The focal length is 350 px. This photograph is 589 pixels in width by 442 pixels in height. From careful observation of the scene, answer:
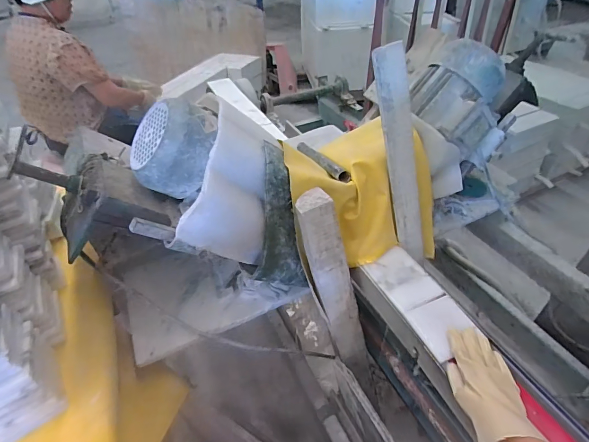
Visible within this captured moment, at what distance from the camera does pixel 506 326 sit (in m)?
1.39

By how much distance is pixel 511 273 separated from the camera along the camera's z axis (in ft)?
5.66

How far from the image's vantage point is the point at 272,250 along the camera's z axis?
1.989 ft

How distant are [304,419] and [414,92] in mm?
1157

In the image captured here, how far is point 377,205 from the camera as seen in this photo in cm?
69.1

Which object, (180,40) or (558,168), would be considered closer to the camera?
(558,168)

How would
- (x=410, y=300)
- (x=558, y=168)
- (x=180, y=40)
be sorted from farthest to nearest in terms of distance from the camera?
(x=180, y=40), (x=558, y=168), (x=410, y=300)

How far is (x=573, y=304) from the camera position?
1.06 meters

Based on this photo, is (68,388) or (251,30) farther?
(251,30)

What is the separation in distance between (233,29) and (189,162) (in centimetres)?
211.7

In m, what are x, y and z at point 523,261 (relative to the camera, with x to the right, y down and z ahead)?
(0.777, 0.139, 1.170)

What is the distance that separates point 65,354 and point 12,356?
17.1 cm

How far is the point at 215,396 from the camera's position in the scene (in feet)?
4.26

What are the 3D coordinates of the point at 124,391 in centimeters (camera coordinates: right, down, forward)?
(-32.9, 32.9, 66.7)

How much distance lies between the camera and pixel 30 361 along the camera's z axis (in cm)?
48.2

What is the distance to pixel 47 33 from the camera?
1.20 metres

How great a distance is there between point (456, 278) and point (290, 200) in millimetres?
1161

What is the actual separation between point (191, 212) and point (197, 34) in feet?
7.46

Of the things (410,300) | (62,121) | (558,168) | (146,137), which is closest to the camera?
(146,137)

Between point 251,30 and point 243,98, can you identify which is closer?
point 243,98

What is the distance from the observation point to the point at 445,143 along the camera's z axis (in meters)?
0.69

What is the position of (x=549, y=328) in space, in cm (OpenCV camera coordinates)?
(98.4, 41.4, 133.6)

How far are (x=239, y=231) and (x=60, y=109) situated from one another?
119.6 cm
